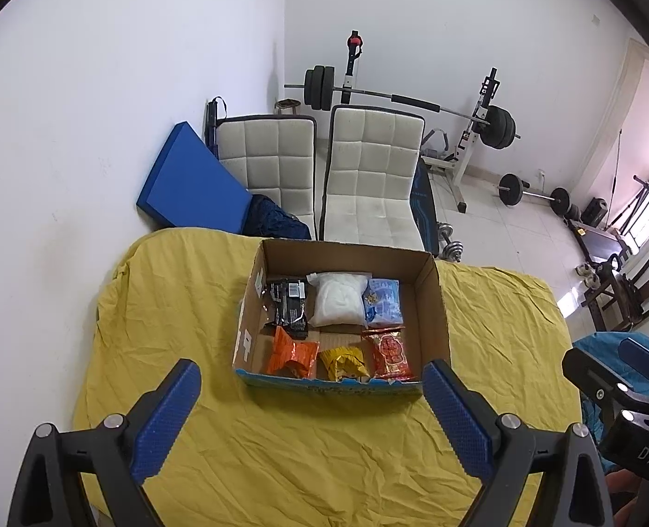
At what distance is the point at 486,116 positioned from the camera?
5.470ft

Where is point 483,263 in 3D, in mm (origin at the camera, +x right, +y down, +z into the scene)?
(1104, -14, 1767)

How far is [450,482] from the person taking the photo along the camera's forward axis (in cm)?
38.4

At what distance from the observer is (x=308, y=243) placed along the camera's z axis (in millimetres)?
547

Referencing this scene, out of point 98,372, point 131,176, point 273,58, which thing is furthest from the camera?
point 273,58

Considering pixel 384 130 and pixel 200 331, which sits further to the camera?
pixel 384 130

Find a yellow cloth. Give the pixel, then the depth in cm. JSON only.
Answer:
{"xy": [308, 465], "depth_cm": 39.4}

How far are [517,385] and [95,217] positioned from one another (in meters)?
1.03

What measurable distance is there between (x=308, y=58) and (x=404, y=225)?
5.182 ft

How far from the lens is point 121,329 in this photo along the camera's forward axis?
1.580 feet

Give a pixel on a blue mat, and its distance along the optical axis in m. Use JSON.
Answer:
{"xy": [188, 182], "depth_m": 0.764}

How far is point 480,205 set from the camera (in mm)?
2190

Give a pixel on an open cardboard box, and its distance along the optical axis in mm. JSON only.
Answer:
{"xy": [440, 307], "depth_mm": 464}

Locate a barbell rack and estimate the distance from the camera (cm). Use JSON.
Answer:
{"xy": [401, 99], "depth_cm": 168.0}

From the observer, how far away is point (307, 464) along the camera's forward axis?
395 mm

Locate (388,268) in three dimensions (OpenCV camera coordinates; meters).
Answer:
(0.131, 0.010, 0.583)

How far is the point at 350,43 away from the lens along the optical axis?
1440 mm

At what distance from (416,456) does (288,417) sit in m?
0.25

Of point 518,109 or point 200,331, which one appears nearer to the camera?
point 200,331

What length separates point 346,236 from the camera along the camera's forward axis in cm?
115.2

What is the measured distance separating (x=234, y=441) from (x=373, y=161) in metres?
1.17
